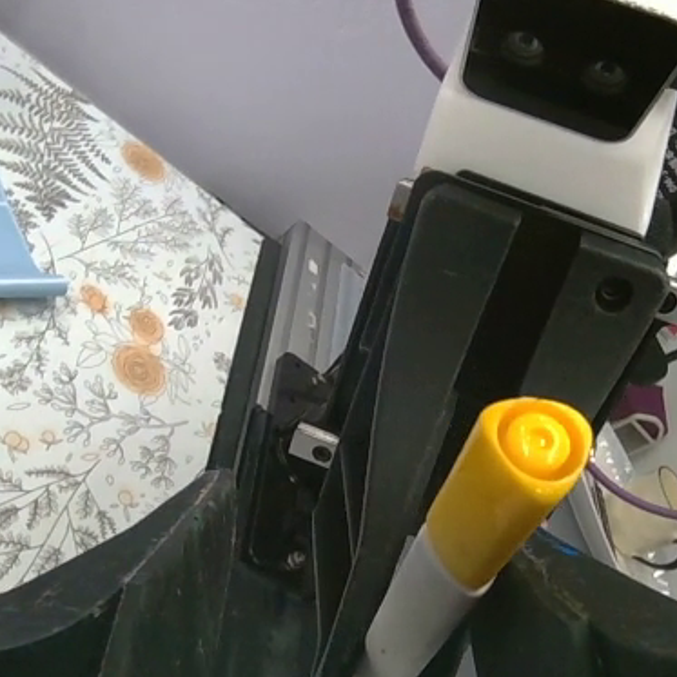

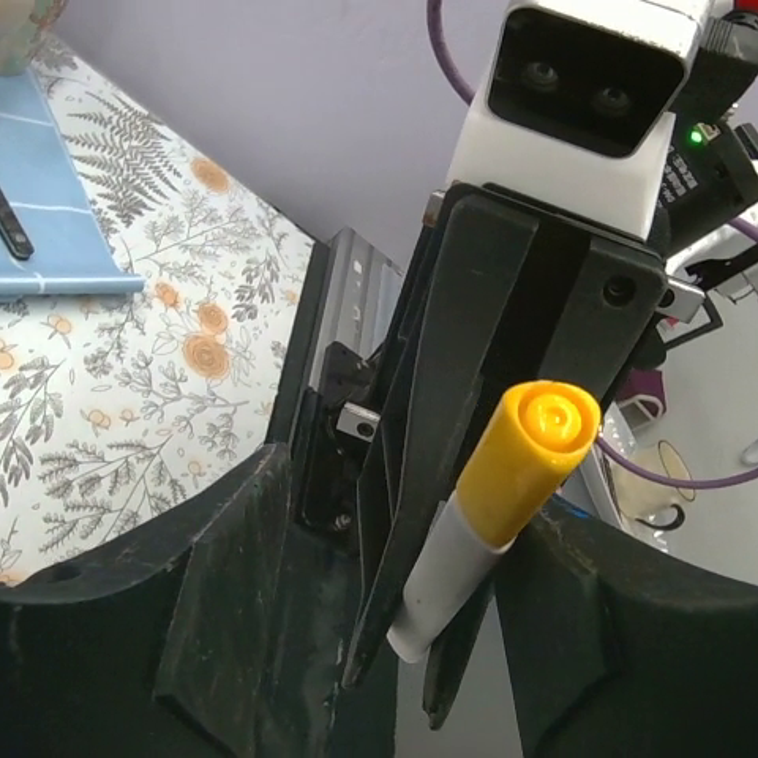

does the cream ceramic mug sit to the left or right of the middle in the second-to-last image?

right

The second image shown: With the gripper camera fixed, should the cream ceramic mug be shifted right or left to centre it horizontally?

left

